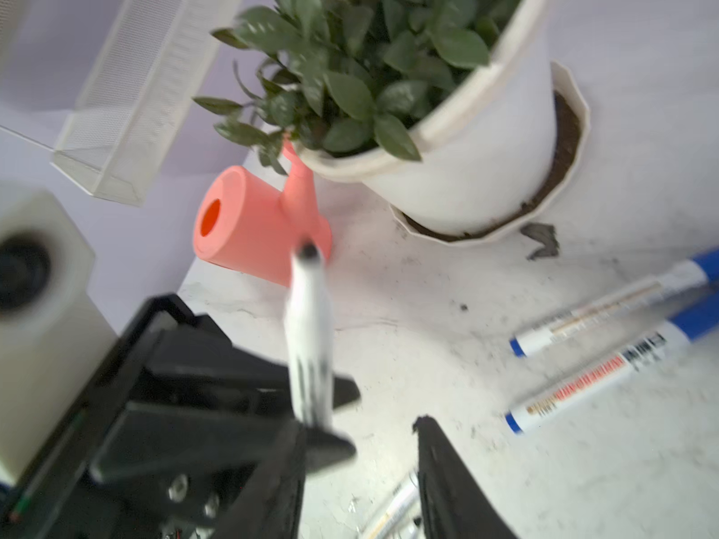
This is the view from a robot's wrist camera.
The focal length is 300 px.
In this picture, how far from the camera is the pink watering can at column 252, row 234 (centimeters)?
28.2
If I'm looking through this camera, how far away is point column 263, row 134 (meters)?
0.163
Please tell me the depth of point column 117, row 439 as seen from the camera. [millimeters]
98
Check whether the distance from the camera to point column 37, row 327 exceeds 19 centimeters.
no
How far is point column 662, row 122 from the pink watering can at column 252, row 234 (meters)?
0.315
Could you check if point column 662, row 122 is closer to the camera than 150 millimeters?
no
